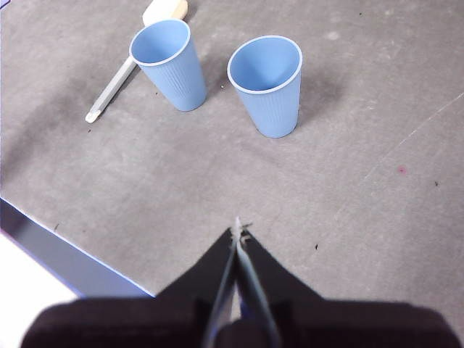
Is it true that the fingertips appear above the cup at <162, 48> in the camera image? No
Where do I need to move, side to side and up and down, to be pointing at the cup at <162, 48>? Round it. Left by 10 centimetres, up by 7 centimetres
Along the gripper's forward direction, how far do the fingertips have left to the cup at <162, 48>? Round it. About 37 centimetres
